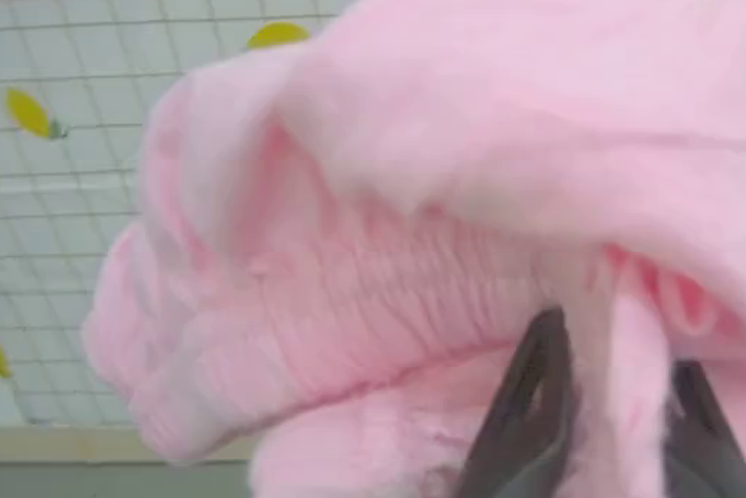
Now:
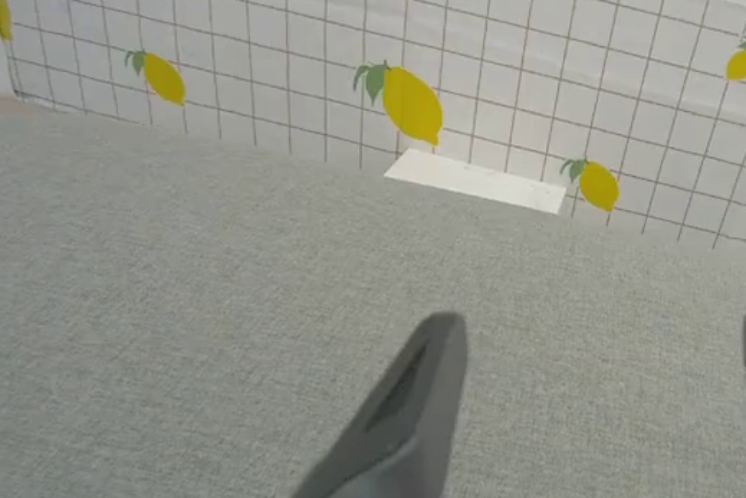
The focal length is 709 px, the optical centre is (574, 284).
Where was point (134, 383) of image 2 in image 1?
out of view
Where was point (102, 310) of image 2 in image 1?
out of view
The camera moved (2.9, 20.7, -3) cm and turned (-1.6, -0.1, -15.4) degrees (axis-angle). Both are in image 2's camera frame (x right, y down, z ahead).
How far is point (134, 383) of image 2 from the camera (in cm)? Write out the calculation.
Same point in image 1: out of view, so can't triangulate
Estimated depth ≈ 23.2 cm
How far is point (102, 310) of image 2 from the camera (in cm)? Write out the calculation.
Same point in image 1: out of view, so can't triangulate
Estimated depth ≈ 25.9 cm
